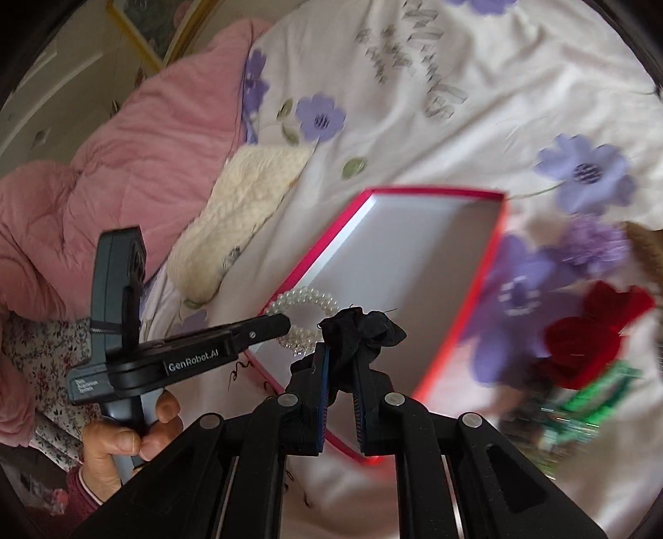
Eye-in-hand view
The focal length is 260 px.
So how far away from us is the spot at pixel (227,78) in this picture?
0.484 m
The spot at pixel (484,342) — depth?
0.177 m
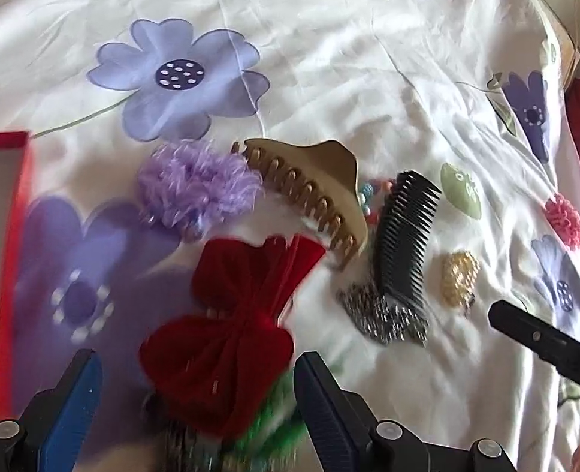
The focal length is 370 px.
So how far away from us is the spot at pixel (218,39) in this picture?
0.328 m
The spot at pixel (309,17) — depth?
0.411 m
